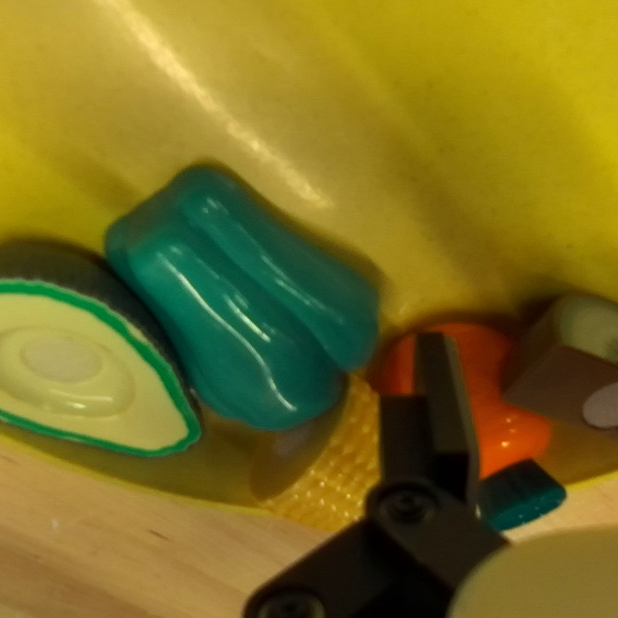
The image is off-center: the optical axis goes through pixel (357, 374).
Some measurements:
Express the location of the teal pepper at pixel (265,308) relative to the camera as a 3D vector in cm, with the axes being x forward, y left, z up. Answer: (15.5, 1.9, 1.2)
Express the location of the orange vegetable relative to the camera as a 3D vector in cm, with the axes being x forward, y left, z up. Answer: (16.9, -3.4, -1.4)
